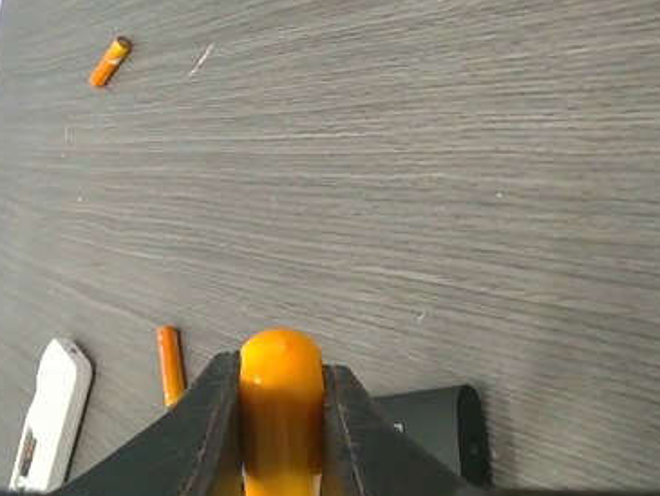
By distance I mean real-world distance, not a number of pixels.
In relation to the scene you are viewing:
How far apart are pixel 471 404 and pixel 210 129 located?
214mm

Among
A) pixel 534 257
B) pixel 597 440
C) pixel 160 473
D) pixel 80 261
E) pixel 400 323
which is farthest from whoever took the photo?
pixel 80 261

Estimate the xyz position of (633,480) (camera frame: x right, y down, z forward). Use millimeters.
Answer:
(80, 61, 186)

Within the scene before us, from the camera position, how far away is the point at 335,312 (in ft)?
0.920

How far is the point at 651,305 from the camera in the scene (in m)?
0.191

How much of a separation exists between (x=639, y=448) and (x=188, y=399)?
131 millimetres

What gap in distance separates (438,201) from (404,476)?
175 mm

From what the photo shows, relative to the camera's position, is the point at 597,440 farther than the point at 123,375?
No

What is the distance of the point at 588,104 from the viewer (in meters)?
0.214

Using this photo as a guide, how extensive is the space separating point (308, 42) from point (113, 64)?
0.197m

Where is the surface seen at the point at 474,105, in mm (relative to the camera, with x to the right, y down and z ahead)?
(49, -48, 245)

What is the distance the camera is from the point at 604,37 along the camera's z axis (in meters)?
0.213

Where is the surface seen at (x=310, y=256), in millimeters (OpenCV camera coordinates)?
(-9, 4, 297)

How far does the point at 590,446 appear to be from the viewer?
196 mm

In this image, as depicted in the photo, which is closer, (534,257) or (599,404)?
(599,404)

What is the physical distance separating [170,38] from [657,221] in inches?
12.21

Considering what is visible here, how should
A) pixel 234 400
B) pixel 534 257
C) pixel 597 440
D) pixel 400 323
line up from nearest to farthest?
1. pixel 234 400
2. pixel 597 440
3. pixel 534 257
4. pixel 400 323

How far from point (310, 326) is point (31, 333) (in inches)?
12.61

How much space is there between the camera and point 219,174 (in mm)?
358

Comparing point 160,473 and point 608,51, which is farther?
point 608,51

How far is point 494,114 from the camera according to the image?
0.238m

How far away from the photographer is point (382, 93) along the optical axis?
0.279 metres

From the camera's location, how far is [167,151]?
402 millimetres
